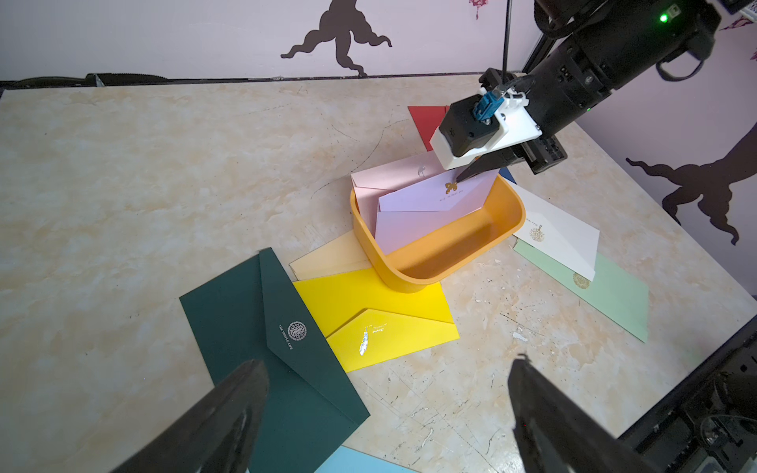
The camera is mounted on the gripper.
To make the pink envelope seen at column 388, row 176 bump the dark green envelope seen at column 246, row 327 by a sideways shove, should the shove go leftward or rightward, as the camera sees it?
leftward

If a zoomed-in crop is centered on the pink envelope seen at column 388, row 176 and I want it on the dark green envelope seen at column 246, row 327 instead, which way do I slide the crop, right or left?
left

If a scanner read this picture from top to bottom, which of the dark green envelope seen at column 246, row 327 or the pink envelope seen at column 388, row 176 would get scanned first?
the pink envelope

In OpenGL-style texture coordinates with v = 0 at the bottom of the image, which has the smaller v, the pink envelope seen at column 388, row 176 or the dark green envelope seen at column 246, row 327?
the dark green envelope

